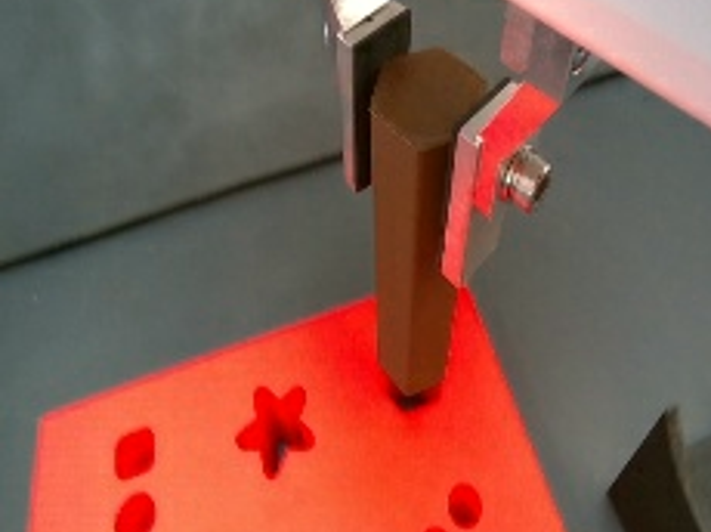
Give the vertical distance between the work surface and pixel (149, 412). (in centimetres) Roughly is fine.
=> 5 centimetres
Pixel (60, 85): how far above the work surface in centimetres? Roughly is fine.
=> 7 centimetres
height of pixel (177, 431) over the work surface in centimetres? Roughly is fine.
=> 5 centimetres
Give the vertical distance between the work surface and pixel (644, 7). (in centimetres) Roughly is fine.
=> 23 centimetres
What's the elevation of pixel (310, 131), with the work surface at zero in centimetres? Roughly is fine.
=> 2 centimetres
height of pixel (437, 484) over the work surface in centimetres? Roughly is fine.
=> 5 centimetres
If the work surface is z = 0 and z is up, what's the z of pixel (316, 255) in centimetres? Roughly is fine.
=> 0 centimetres
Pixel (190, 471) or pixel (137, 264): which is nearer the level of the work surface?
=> Pixel (137, 264)
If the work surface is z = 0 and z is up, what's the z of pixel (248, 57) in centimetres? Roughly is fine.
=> 6 centimetres
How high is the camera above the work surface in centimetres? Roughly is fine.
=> 27 centimetres
